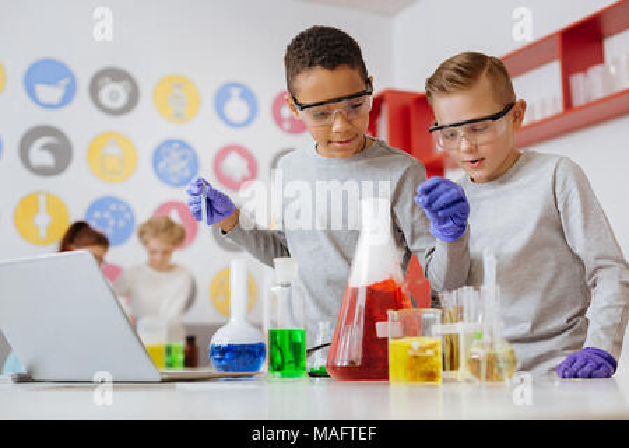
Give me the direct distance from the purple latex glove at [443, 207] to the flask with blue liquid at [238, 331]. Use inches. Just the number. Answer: 15.7
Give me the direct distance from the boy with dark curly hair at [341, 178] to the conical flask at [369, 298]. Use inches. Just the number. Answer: 20.4
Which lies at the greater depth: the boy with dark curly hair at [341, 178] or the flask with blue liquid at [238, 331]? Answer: boy with dark curly hair
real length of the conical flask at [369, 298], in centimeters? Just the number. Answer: 27.5
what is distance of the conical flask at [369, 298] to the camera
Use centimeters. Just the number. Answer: 154.6
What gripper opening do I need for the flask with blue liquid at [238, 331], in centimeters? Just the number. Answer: 7.5
